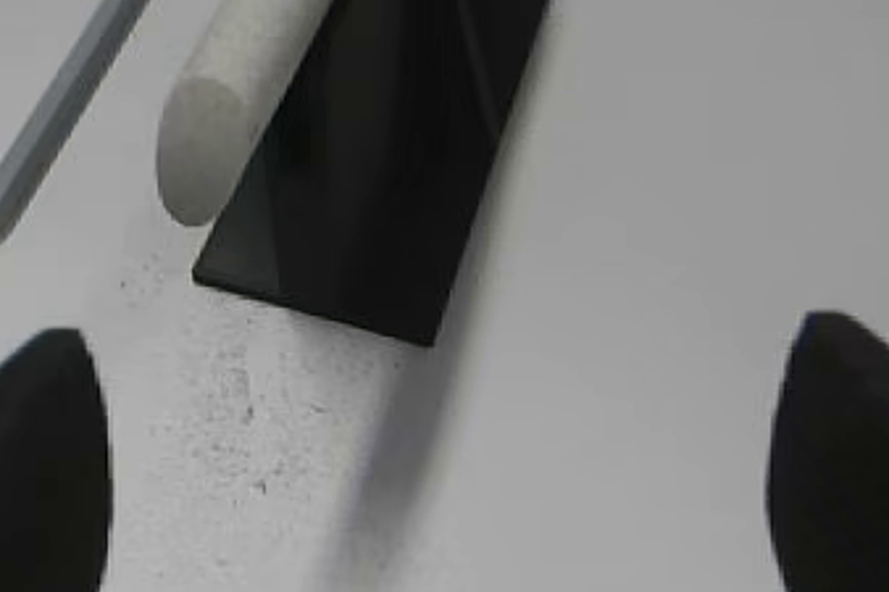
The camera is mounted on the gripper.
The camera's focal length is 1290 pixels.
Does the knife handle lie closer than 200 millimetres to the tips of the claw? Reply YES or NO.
YES
